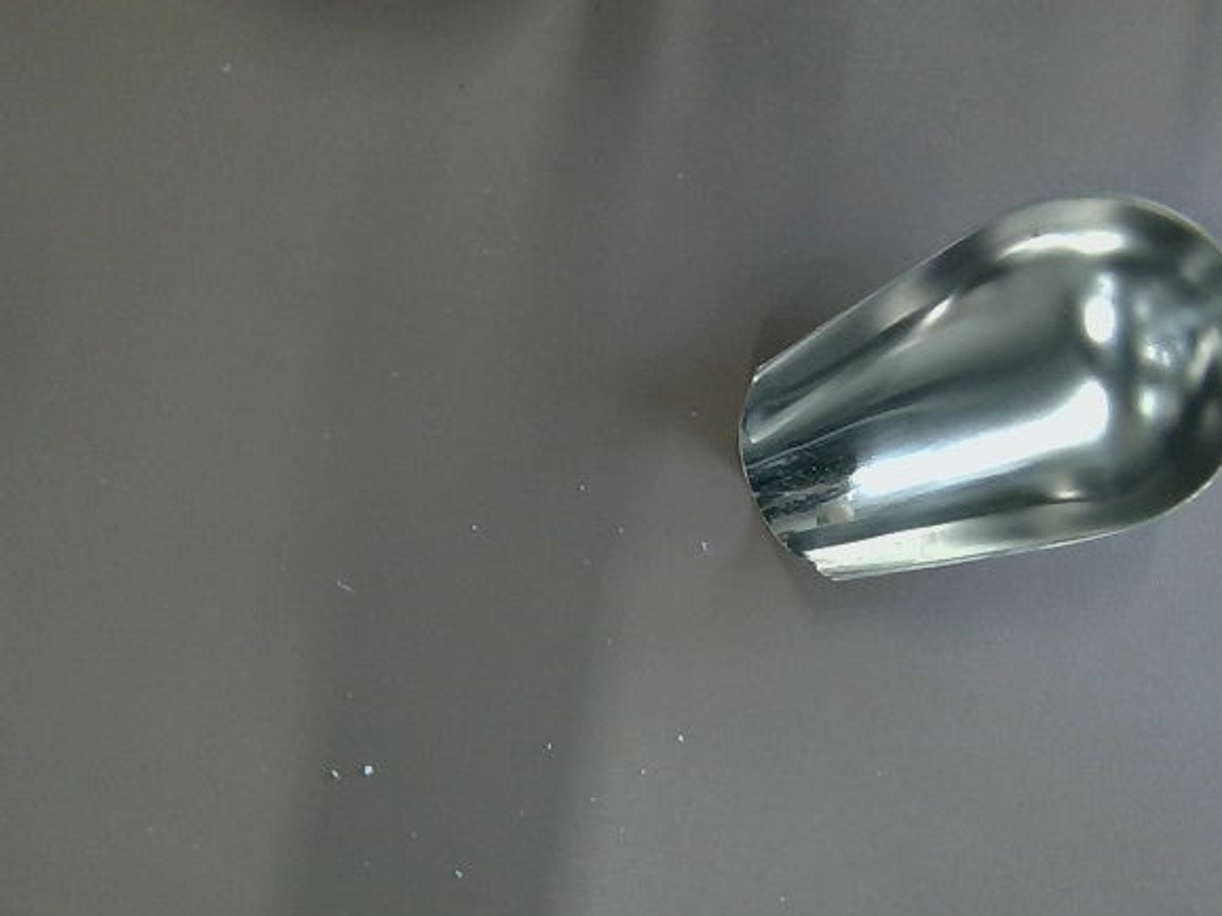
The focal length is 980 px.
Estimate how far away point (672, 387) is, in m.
0.317
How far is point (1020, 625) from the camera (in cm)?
31.4
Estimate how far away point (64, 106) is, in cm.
32.1
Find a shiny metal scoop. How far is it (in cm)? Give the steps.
Position in the image: (1043, 389)
Opposite edges: (1019, 212), (1084, 539)
Size in pixels = √((1084 - 1019)² + (539 - 212)²) = 333 px
Physical size ≈ 9.8 cm
Depth = focal length · physical size / size in pixels = 980 · 9.8 / 333 = 28.8 cm
